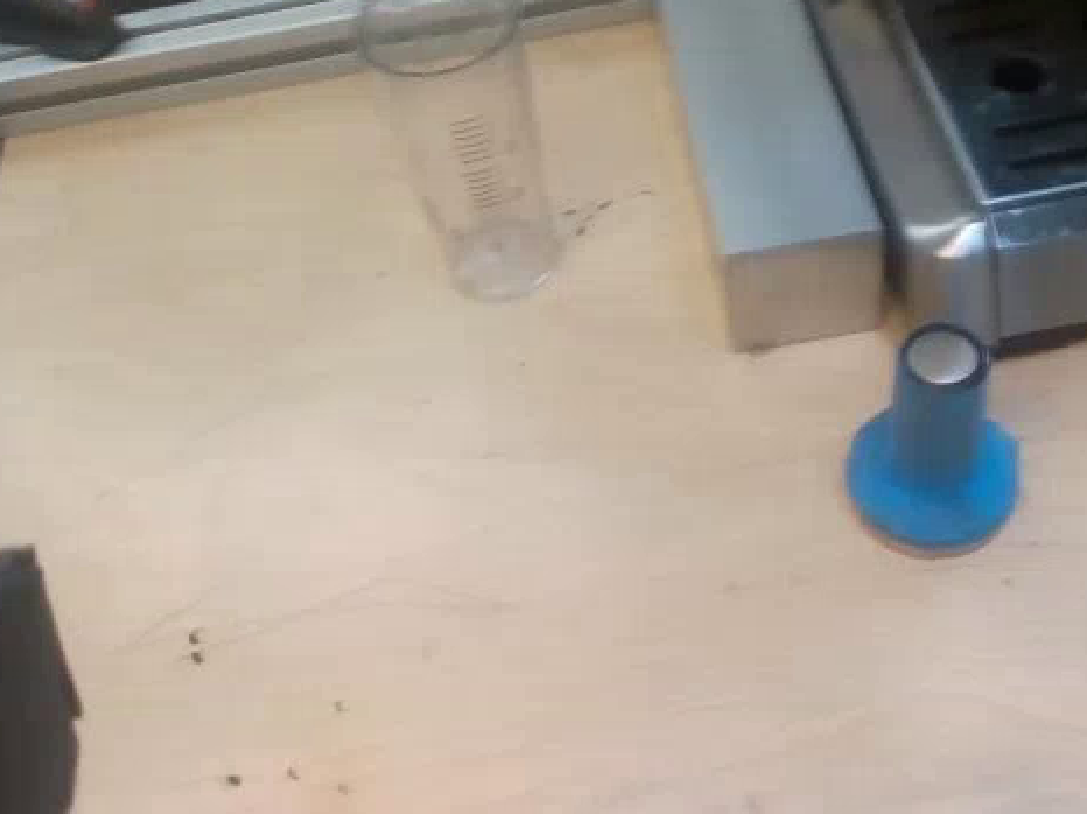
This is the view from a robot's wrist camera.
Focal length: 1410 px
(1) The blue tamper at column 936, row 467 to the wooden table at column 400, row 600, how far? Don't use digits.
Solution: Seventeen centimetres
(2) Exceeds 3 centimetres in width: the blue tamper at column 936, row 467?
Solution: Yes
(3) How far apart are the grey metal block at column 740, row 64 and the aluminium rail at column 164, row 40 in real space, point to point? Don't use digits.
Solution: Twenty-five centimetres
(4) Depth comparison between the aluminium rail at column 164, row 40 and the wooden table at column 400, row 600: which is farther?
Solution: The aluminium rail
